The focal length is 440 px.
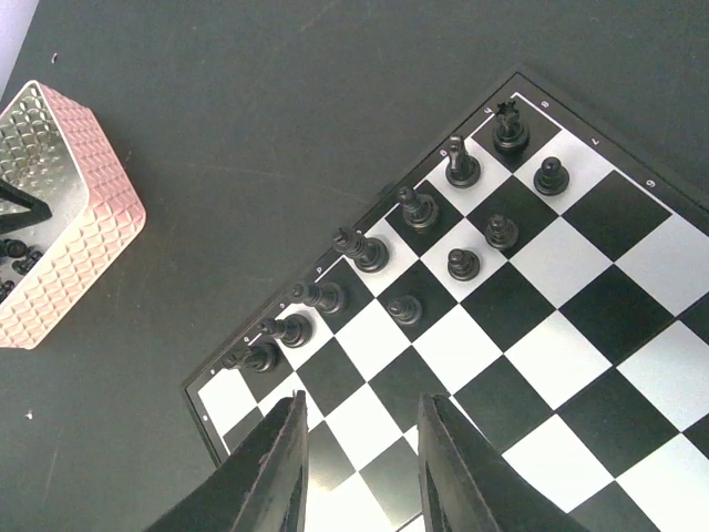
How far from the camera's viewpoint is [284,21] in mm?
329

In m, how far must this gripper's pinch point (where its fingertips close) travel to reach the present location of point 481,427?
0.12

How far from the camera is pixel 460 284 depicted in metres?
0.22

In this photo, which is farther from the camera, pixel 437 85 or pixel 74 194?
pixel 74 194

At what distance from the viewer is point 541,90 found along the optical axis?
22.0 cm

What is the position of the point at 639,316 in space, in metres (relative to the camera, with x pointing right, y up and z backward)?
(0.123, -0.021, -0.182)

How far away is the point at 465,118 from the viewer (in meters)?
0.23

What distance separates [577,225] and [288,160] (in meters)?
0.19

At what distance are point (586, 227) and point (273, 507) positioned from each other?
0.614 feet

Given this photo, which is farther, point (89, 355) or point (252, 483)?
point (89, 355)

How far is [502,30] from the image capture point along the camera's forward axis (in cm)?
25.2

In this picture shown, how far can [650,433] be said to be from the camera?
0.17 metres

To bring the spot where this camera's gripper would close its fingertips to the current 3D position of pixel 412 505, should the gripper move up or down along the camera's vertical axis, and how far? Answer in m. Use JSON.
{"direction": "down", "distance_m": 0.080}

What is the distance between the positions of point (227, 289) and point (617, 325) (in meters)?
0.23

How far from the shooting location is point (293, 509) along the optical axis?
80 mm

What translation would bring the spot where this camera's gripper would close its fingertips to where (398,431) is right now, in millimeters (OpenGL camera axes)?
(21, -48, -118)

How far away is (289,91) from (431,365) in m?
0.22

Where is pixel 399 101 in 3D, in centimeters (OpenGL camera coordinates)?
(3.1, 10.4, -27.1)

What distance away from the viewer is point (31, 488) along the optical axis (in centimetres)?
33.8

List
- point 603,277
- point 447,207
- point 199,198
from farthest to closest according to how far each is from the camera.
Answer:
point 199,198 → point 447,207 → point 603,277

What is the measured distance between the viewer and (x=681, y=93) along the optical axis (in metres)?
0.21

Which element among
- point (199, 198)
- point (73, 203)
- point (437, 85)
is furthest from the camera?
point (73, 203)

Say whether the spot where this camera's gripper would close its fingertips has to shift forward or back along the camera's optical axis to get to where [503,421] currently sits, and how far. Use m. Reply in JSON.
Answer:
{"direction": "forward", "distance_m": 0.099}

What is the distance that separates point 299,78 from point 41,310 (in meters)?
0.28

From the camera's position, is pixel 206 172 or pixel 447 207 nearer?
pixel 447 207

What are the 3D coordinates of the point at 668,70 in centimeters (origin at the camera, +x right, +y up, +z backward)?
(15.6, 9.7, -21.0)

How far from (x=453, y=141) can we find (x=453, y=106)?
63 millimetres
